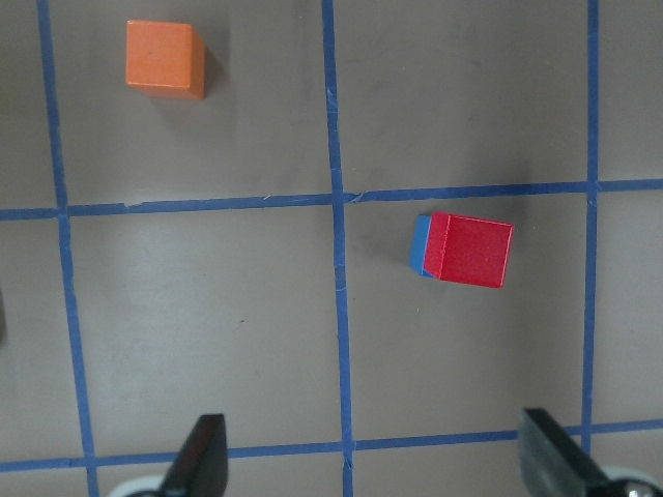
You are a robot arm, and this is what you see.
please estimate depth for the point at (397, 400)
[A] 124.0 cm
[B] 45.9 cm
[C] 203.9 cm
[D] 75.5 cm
B
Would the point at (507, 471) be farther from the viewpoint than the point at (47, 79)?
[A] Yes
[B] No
A
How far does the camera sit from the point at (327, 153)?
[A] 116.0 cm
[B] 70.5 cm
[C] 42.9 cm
C
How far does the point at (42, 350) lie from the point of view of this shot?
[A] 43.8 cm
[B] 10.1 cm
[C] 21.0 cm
A
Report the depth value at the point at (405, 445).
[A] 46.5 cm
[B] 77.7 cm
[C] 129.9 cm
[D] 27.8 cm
A
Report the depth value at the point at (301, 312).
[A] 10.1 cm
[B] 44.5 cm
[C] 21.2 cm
B
